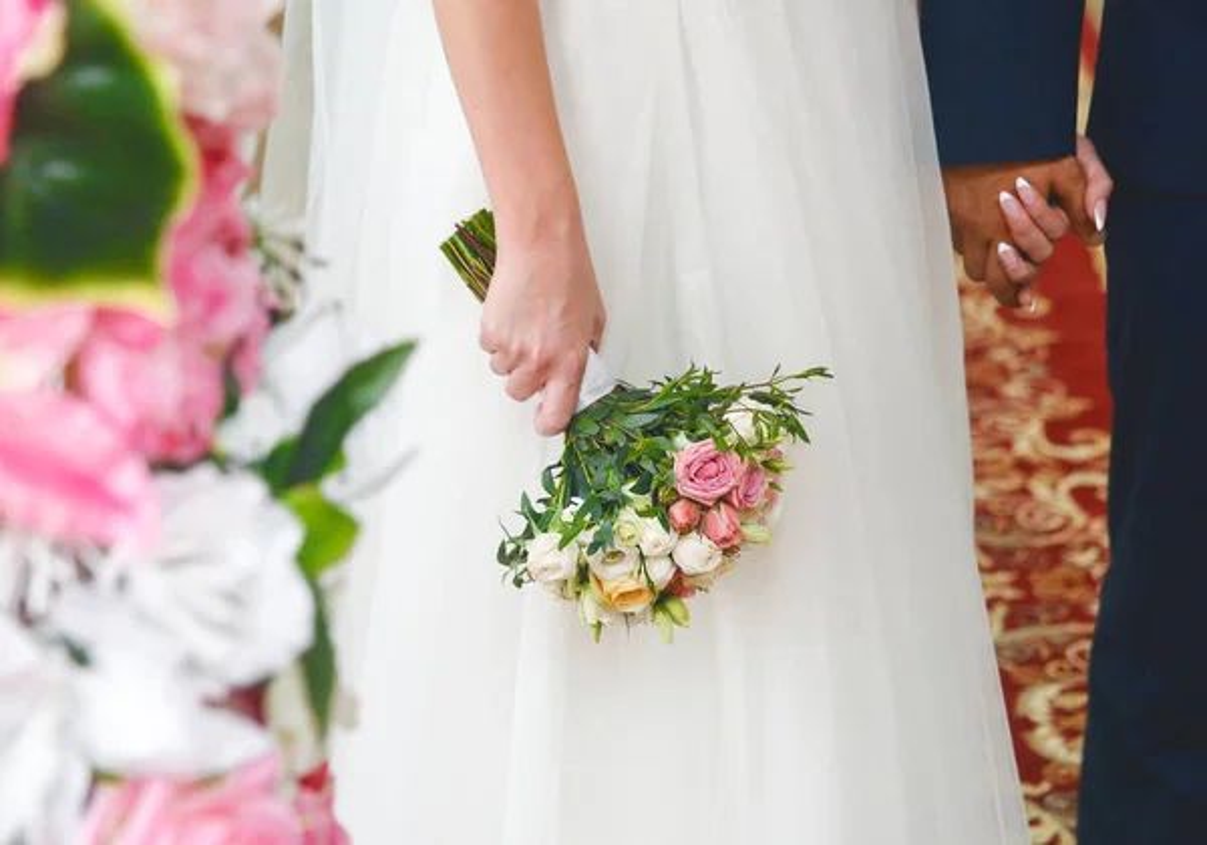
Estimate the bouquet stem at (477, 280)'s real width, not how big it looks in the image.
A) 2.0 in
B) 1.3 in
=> B)
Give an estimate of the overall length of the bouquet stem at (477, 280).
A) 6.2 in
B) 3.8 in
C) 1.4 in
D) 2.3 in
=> A)
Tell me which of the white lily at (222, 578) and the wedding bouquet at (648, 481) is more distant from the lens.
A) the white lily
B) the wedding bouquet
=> B)
